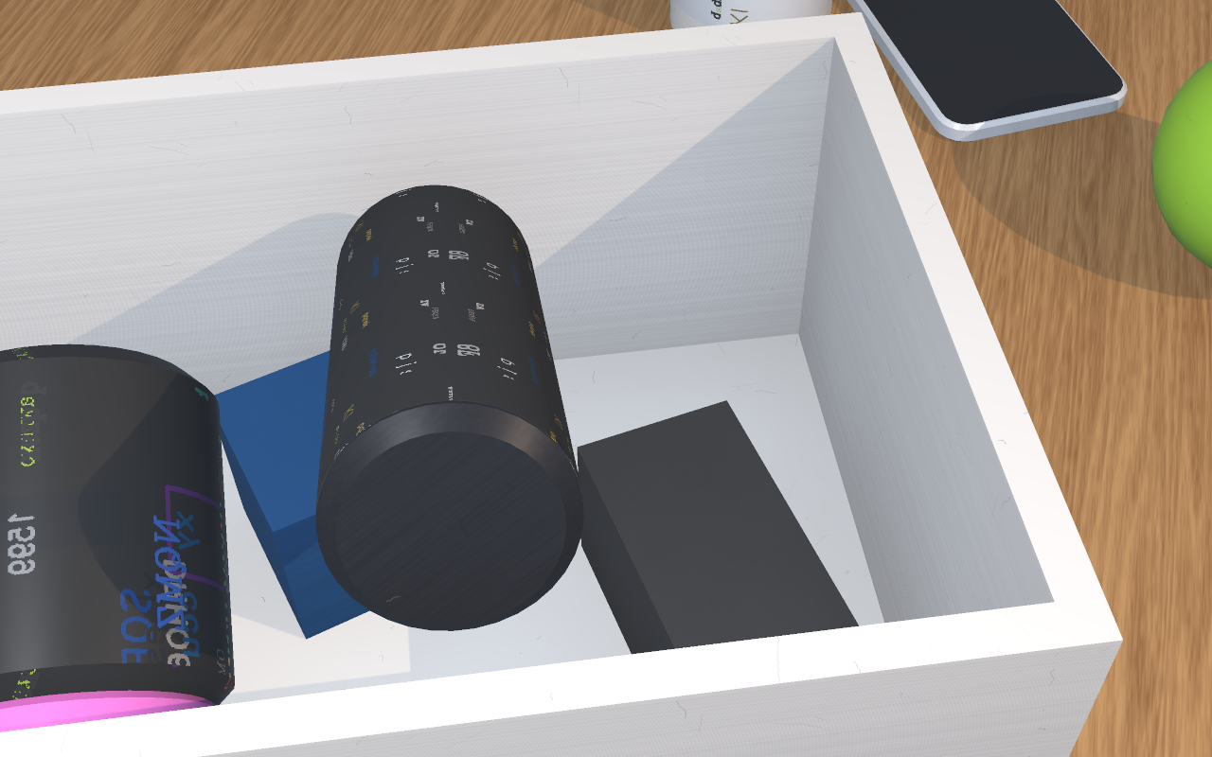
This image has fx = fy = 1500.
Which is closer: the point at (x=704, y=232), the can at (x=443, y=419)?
the can at (x=443, y=419)
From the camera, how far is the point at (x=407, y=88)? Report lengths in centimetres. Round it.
roughly 40 cm
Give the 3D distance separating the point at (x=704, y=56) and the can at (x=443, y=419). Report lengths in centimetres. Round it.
roughly 16 cm
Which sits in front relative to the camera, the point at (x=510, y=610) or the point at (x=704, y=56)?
the point at (x=510, y=610)
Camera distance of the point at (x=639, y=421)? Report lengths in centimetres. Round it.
roughly 47 cm
